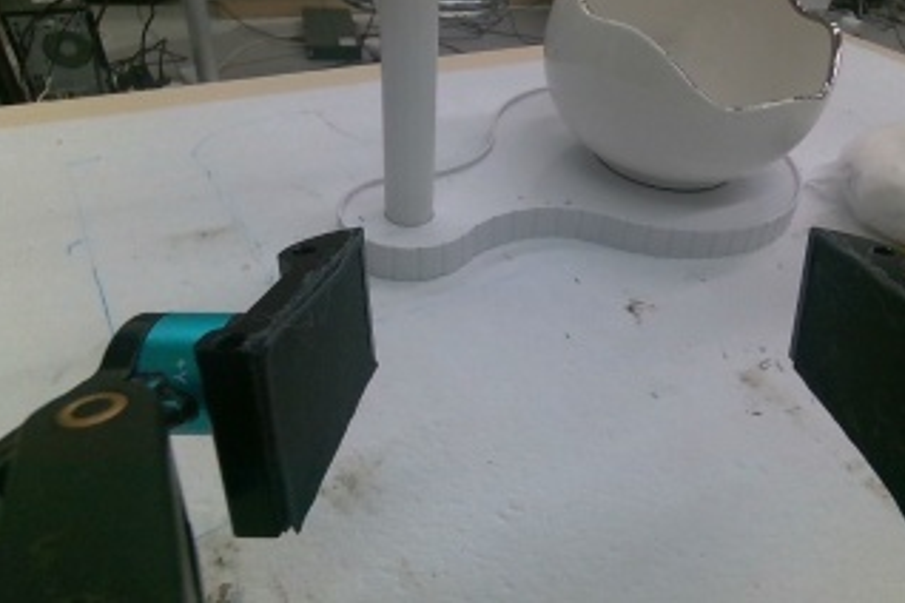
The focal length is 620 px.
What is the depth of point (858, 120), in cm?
44.9
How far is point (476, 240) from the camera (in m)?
0.262
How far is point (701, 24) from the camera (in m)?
0.332
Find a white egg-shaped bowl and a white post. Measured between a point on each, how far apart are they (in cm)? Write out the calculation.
White egg-shaped bowl: at (715, 58), depth ≈ 33.5 cm
White post: at (402, 126), depth ≈ 23.1 cm
Difference in the image plane ≈ 16.0 cm
Depth difference = 33.5 − 23.1 = 10.4 cm
Straight-line distance = √(difference in the image plane² + depth difference²) = √(16.0² + 10.4²) = 19.1 cm
